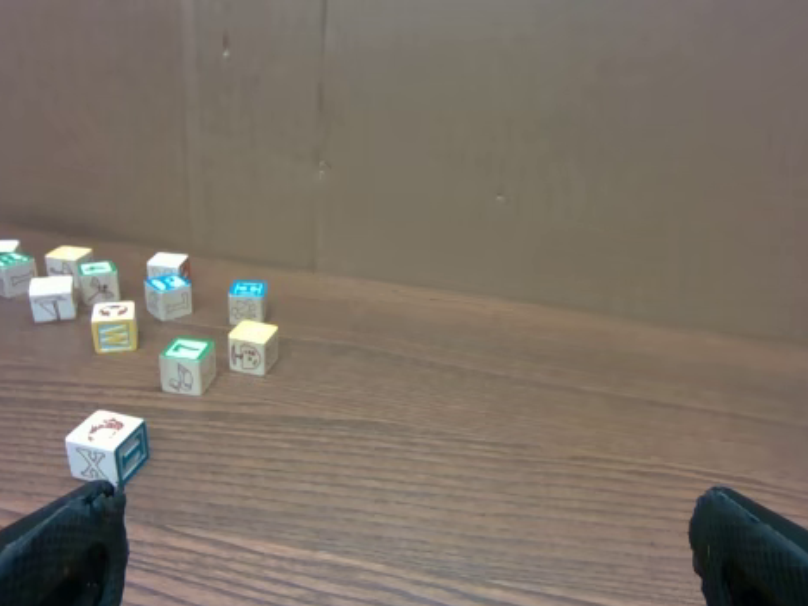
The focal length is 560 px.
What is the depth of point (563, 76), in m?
0.541
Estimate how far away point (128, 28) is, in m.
0.563
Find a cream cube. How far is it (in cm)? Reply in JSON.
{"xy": [251, 342], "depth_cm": 43.4}
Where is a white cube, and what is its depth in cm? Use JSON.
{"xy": [52, 287], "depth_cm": 47.1}
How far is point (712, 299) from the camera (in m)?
0.621
